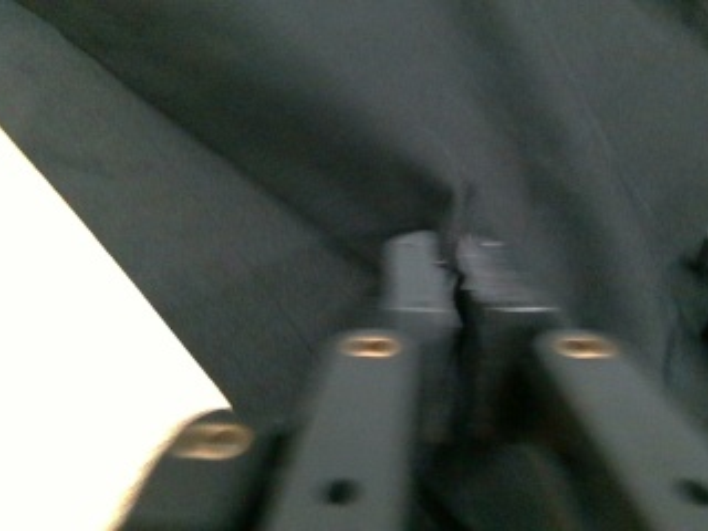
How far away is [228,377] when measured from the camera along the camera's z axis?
0.106 meters

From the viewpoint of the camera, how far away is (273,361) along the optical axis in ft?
0.356

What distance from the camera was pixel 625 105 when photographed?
0.164 m

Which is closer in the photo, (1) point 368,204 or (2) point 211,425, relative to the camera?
(2) point 211,425

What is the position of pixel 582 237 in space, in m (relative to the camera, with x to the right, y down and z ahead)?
(0.068, -0.008, 0.137)

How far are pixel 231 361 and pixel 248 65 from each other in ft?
0.255

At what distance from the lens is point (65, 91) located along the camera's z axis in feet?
0.431

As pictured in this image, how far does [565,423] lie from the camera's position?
59 mm

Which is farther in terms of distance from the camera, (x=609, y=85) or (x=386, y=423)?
(x=609, y=85)

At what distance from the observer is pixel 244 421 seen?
0.203 feet

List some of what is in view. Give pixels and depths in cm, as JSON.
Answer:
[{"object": "garment", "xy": [262, 167], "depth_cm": 13.2}]

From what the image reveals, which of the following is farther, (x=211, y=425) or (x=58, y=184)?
(x=58, y=184)

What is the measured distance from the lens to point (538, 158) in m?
0.149

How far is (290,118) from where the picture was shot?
13.1cm

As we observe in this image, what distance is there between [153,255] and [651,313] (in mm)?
132

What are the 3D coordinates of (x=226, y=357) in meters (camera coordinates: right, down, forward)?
(-0.027, 0.020, 0.107)

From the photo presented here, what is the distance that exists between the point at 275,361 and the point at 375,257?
3.7 centimetres

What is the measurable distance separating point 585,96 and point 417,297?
0.125 m
